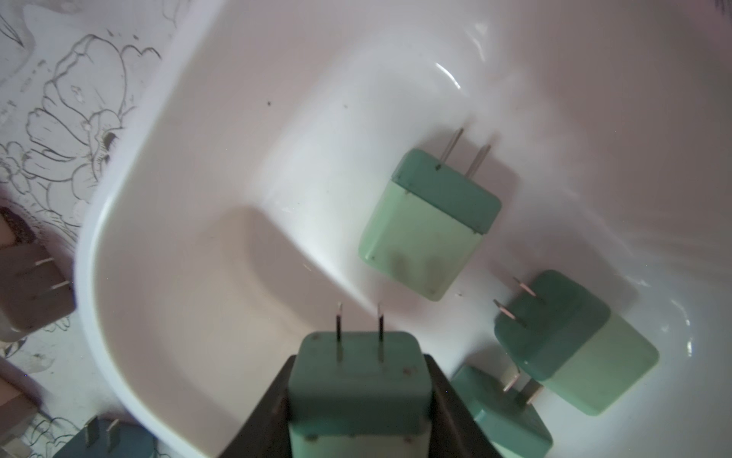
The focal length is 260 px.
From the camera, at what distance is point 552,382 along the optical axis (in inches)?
4.28

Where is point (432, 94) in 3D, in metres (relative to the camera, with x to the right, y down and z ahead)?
(0.032, -0.054, 0.114)

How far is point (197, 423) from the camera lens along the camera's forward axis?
0.271ft

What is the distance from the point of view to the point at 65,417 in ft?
0.53

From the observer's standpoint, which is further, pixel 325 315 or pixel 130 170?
pixel 325 315

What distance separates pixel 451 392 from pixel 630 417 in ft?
0.48

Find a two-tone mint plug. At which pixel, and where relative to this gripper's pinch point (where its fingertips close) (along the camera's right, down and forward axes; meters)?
(358, 395), offset (-0.001, -0.007, -0.024)

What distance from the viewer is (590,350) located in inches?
4.10

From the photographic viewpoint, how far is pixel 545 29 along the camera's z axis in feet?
0.35

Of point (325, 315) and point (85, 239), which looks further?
point (325, 315)

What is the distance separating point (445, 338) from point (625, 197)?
0.11m

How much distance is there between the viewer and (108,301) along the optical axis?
73mm

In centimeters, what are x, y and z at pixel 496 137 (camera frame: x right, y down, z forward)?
(6.2, -3.7, 11.6)

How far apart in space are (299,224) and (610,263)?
155 mm

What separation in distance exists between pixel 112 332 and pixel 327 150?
95 millimetres

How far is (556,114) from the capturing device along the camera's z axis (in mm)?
114

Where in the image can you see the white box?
(158, 278)

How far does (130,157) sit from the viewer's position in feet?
0.21

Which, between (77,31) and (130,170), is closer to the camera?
(130,170)
